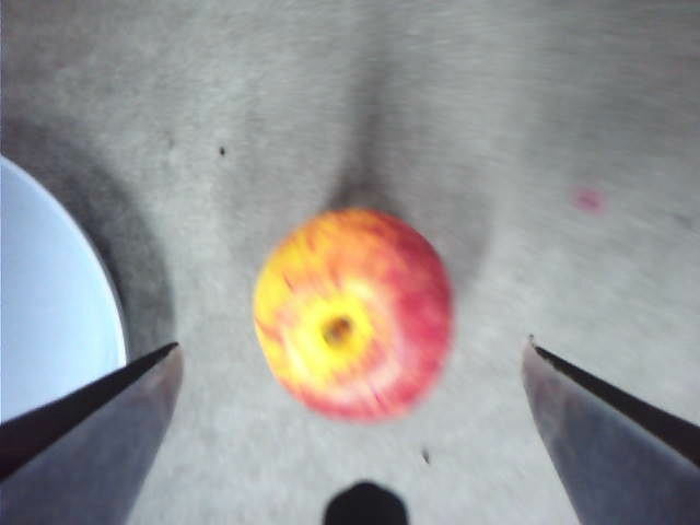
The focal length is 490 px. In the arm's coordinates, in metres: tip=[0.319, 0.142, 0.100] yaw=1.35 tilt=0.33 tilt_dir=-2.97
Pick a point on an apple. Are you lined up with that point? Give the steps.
Apple: pixel (353, 300)
Spot straight below the gripper: (368, 334)
Error right in the picture ≈ -0.006 m
Error up in the picture ≈ 0.011 m
Picture right, in the arm's axes = (cos(yaw), sin(yaw)) = (cos(1.35), sin(1.35)) = (0.219, 0.976)
Picture up, in the arm's axes = (-sin(yaw), cos(yaw)) = (-0.976, 0.219)
Move = error right × picture right + error up × picture up = -0.006 × (0.219, 0.976) + 0.011 × (-0.976, 0.219) = (-0.012, -0.003) m
Target = tip + move = (0.319, 0.142) + (-0.012, -0.003) = (0.307, 0.139) m
Distance to move = √((-0.012)² + (-0.003)²) = 0.012 m
Lined up (within 0.02 m)? 0.012 < 0.02, so yes
